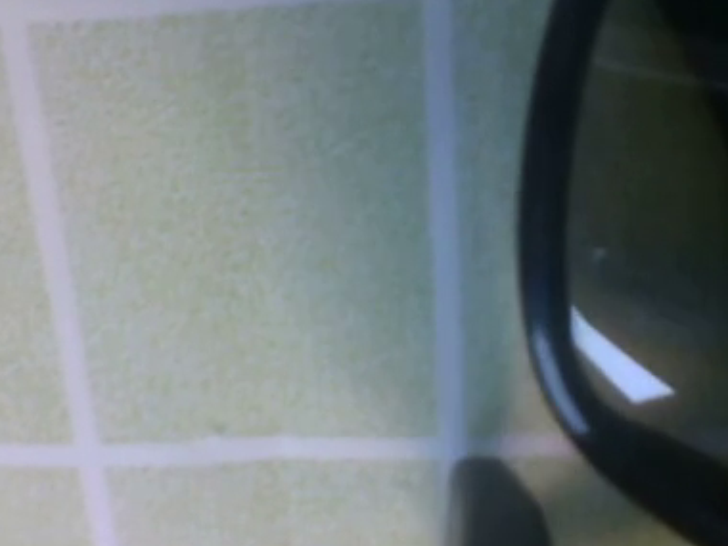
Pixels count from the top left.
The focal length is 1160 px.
The actual distance between the spot at pixel (428, 106) and the spot at pixel (135, 89) is close to three centimetres.
The spot at pixel (259, 196) lies at a distance from the spot at pixel (550, 217) of about three centimetres.
The spot at pixel (592, 259) lies at a distance from the spot at pixel (705, 253) of about one centimetre.
